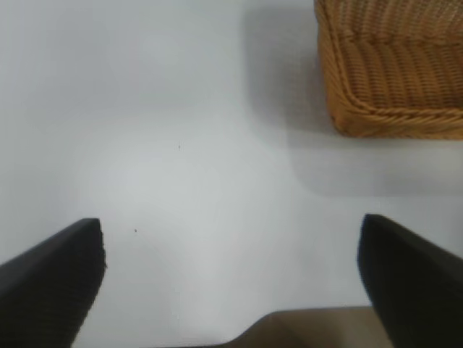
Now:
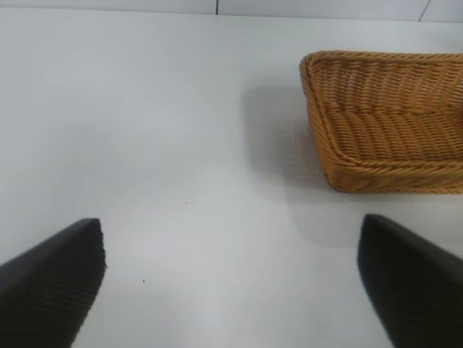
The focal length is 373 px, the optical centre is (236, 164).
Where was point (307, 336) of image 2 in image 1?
[302, 287]
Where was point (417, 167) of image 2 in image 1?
[437, 115]
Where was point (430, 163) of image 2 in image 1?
[451, 111]
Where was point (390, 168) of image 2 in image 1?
[406, 117]
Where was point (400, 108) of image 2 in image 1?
[421, 38]
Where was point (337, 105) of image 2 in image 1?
[351, 33]
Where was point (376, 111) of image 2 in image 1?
[394, 41]
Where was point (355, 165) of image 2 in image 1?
[369, 113]
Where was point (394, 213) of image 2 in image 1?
[402, 160]
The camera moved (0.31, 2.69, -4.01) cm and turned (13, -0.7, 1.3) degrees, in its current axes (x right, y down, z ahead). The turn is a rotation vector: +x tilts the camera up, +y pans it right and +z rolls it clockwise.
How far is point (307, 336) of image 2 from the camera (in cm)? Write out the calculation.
In image 1: (302, 287)
Lens distortion: small
With the camera's turn undone = (302, 287) rotated by (-13, 0.7, -1.3) degrees = (318, 389)
Parallax in y = 389 − 336 = 53 px
Pixels from centre = 389 − 164 = 225 px
Depth = (focal length × move down − pixels from centre × move ahead) / parallax = (373 × 2.69 − 225 × (-4.01)) / 53 = (1003.37 − (-902.25)) / 53 = 1905.62 / 53 = 36.0 cm
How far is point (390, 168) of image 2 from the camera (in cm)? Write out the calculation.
In image 1: (406, 117)
Lens distortion: small
With the camera's turn undone = (406, 117) rotated by (-13, 0.7, -1.3) degrees = (411, 198)
Parallax in y = 198 − 168 = 30 px
Pixels from centre = 198 − 164 = 34 px
Depth = (focal length × move down − pixels from centre × move ahead) / parallax = (373 × 2.69 − 34 × (-4.01)) / 30 = (1003.37 − (-136.34)) / 30 = 1139.71 / 30 = 38.0 cm
